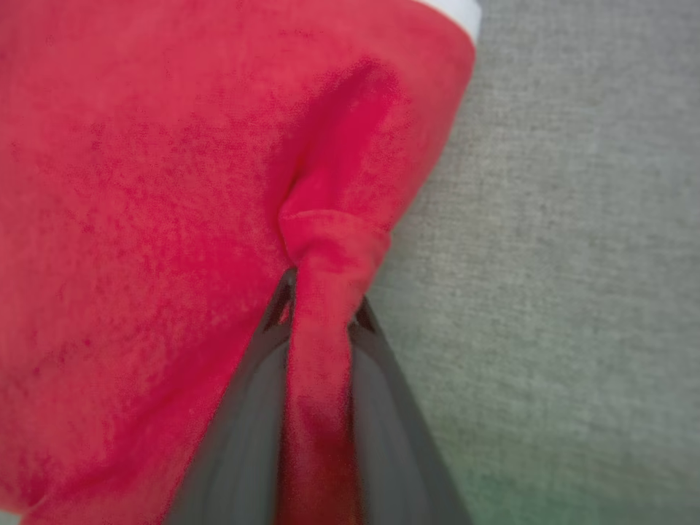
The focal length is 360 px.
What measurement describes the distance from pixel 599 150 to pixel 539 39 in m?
0.04

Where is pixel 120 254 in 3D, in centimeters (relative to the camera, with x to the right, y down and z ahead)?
(-6.9, -0.2, 10.2)

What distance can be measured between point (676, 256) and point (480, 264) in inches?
1.76

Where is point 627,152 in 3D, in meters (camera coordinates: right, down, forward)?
(0.071, -0.028, 0.095)

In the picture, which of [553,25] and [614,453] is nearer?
[614,453]

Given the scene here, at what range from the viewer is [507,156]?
0.323ft

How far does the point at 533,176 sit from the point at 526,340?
42 mm

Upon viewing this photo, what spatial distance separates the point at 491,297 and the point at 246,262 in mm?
65

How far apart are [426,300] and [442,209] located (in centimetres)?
2.5

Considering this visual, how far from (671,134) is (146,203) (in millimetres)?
145

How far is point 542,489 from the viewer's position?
0.08 meters

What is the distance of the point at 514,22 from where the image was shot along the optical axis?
107 millimetres

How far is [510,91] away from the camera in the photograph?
10.2 centimetres

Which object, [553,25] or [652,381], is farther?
[553,25]

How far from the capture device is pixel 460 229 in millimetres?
97

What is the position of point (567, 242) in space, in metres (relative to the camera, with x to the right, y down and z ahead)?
(0.054, -0.005, 0.092)

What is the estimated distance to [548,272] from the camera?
0.09m

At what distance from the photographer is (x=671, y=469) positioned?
0.08 metres

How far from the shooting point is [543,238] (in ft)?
0.31

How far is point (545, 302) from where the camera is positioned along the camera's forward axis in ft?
0.30
